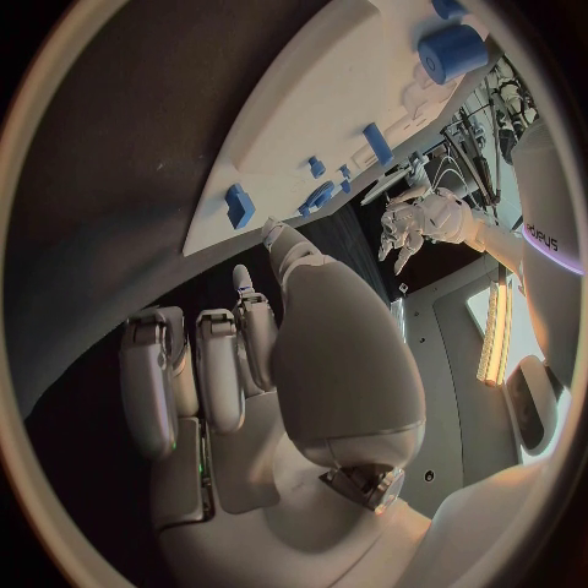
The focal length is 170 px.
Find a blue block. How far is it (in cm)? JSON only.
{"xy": [241, 208], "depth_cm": 12.5}
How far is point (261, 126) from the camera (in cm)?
7.4
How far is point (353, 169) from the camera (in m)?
0.284
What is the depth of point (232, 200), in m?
0.128
